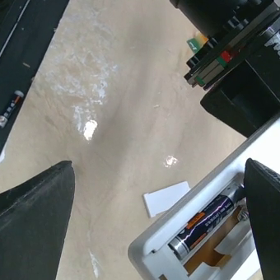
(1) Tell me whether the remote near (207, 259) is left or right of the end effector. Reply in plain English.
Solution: It's right for the remote near (207, 259).
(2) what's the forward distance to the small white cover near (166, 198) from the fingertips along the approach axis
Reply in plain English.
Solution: I'd say 9.4 centimeters.
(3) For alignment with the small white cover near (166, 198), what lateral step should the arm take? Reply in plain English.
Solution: Estimate: 0.8 centimeters to the right.
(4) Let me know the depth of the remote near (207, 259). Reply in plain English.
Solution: About 13.4 centimeters from the camera.
